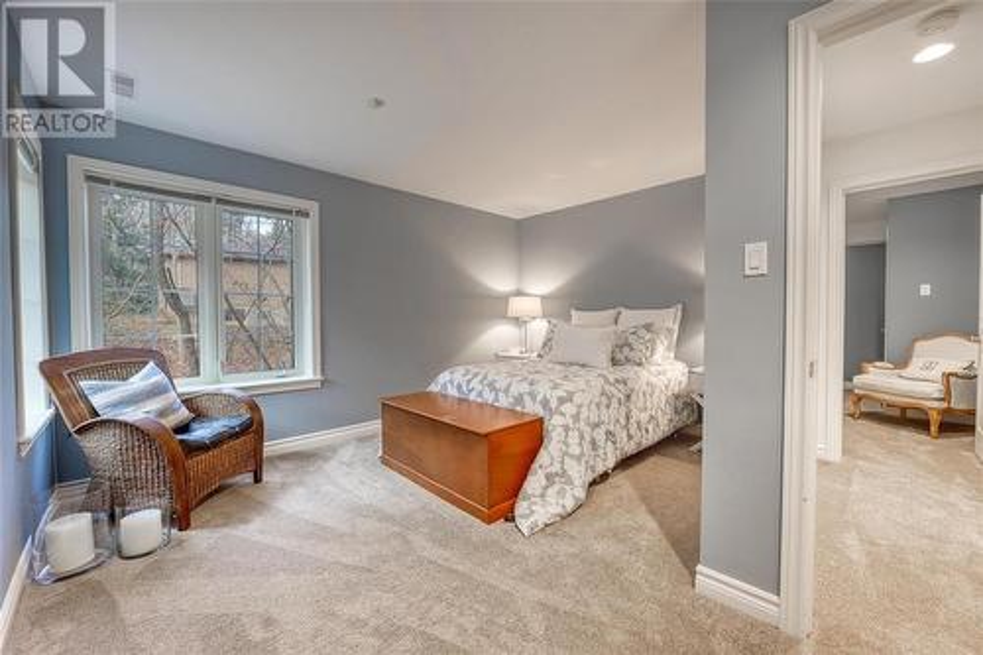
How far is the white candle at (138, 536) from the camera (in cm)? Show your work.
Endpoints: (141, 510), (141, 556)
Physical span: about 21.0 cm
Apparent span = 556 - 510 = 46 px
Focal length: about 410 px
Distance = focal length * physical span / apparent span = 410 * 21.0 / 46 = 187.2 cm
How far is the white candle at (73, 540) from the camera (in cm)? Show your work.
Endpoints: (68, 514), (68, 574)
Physical span: about 25.0 cm
Apparent span = 574 - 514 = 60 px
Distance = focal length * physical span / apparent span = 410 * 25.0 / 60 = 170.8 cm
